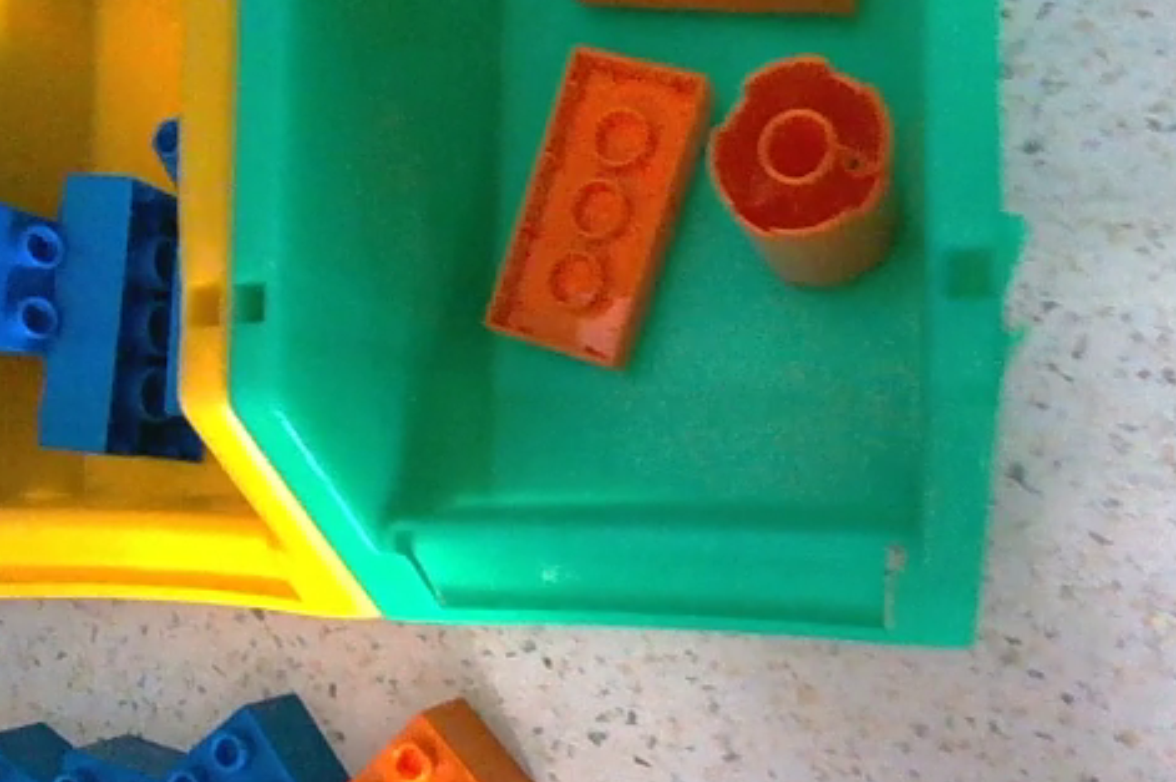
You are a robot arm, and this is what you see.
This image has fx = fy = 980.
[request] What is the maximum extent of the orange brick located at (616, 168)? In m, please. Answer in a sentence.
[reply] I make the orange brick located at (616, 168) about 0.064 meters.
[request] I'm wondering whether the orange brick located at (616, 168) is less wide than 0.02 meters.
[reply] no
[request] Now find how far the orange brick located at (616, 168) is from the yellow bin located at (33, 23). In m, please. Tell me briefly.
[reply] Around 0.161 meters, point to point.
